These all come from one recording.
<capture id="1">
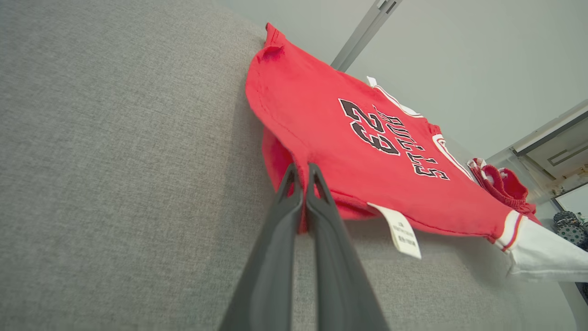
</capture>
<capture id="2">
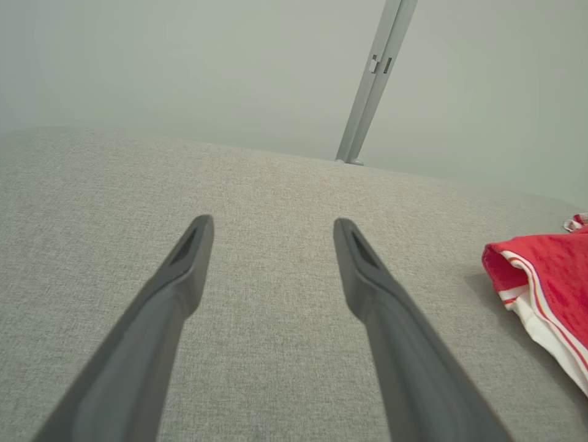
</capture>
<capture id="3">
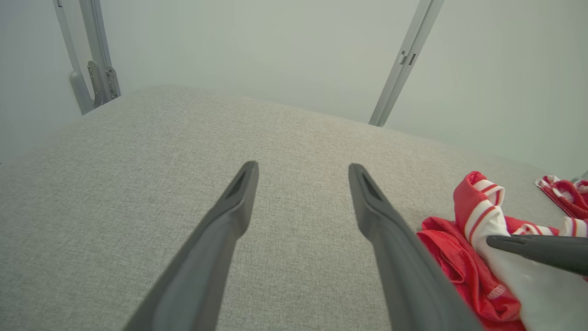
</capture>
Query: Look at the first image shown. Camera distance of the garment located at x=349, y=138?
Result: Roughly 243 mm from the viewpoint.
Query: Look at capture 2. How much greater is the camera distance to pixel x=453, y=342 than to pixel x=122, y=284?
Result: Pixel x=453, y=342 is 36 mm farther back.
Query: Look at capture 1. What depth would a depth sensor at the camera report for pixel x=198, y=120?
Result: Looks like 174 mm.
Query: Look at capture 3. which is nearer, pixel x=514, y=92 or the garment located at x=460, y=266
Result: The garment located at x=460, y=266 is nearer the lens.
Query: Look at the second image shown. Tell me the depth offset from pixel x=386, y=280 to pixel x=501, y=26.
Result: Looks like 584 mm.
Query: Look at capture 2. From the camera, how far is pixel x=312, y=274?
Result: The camera is 262 mm from pixel x=312, y=274.
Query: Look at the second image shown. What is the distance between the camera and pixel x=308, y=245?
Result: Its depth is about 290 mm.
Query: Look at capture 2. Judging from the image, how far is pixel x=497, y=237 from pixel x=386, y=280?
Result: Somewhere around 379 mm.
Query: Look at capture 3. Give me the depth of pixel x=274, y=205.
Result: It's about 249 mm away.
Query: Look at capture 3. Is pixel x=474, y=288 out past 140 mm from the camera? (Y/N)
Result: Y
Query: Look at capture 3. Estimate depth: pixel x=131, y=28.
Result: Pixel x=131, y=28 sits about 687 mm away.
